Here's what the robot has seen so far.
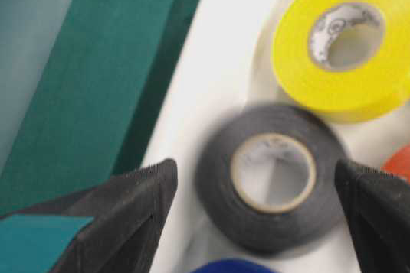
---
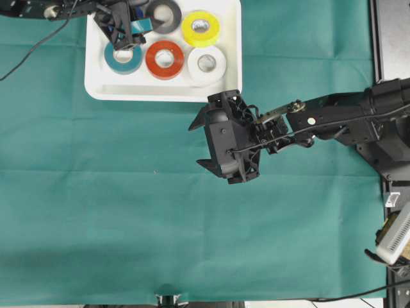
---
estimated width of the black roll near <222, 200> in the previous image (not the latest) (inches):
2.7
